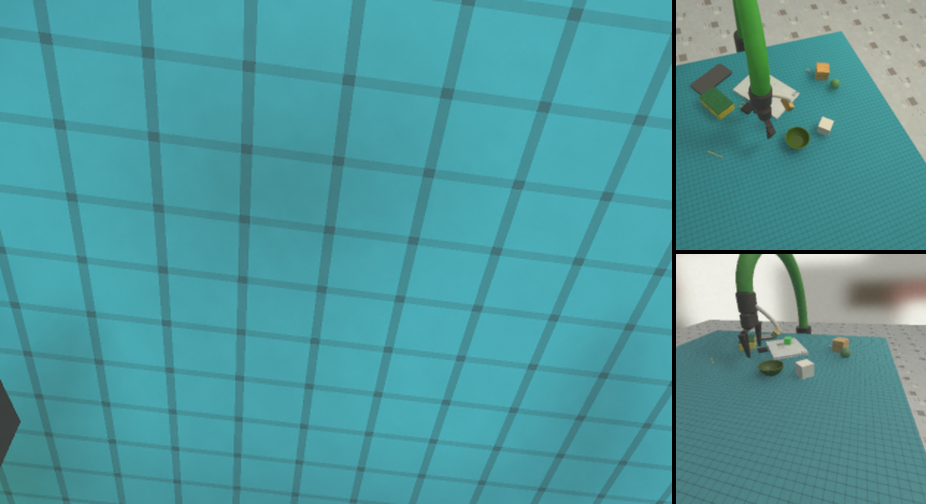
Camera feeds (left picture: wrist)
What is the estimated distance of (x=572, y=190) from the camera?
0.409 ft

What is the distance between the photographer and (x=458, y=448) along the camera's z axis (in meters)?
0.178

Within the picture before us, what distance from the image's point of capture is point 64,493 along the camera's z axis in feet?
0.671

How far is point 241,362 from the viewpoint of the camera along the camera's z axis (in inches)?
6.38

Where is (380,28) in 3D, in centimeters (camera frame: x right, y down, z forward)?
(0.7, -3.3, 10.8)

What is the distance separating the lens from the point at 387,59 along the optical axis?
0.364 ft

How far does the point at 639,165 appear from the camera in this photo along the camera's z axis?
0.394 ft

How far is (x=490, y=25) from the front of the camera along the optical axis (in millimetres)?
106

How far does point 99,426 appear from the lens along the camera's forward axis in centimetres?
18.2

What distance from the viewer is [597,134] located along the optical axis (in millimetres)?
117
